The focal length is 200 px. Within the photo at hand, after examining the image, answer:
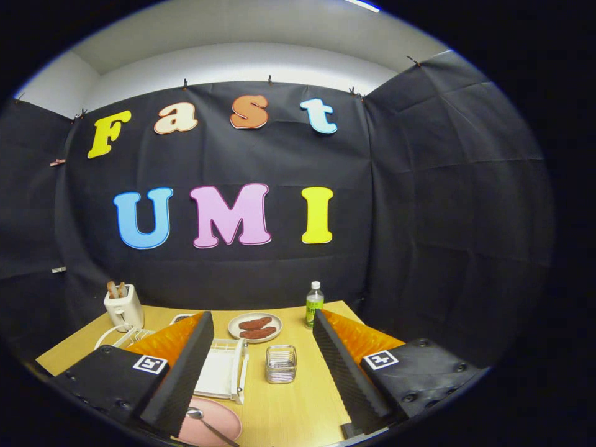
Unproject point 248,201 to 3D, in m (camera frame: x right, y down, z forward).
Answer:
(-0.211, -0.111, 0.858)

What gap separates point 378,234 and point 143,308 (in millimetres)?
1272

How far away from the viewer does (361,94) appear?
110.2cm

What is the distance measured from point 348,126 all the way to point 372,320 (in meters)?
1.28

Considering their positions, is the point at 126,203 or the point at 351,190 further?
the point at 351,190

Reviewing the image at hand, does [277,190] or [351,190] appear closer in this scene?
[277,190]

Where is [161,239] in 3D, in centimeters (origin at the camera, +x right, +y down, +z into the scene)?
(-59.8, 7.9, 74.7)

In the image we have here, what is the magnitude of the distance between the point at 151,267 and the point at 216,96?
1058 millimetres

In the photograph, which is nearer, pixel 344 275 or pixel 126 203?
pixel 126 203

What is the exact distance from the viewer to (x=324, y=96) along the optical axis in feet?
3.34

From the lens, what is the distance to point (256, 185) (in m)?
0.87

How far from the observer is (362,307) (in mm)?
1100

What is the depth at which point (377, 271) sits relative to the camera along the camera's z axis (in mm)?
1043

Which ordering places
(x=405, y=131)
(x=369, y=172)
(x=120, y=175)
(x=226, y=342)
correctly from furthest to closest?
(x=369, y=172), (x=405, y=131), (x=120, y=175), (x=226, y=342)

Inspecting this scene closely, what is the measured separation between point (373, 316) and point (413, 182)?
2.797 feet

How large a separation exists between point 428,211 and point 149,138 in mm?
1376

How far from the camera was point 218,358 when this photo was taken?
439 millimetres

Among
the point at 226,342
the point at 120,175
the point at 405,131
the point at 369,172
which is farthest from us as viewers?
the point at 369,172

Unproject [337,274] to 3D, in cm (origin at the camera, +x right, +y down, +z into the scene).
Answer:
(20.8, 29.2, 100.0)

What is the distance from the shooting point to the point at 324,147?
98.8cm

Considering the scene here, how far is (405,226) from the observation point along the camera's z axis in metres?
0.91

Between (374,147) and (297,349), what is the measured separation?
3.859ft

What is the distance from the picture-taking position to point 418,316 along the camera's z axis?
29.60 inches
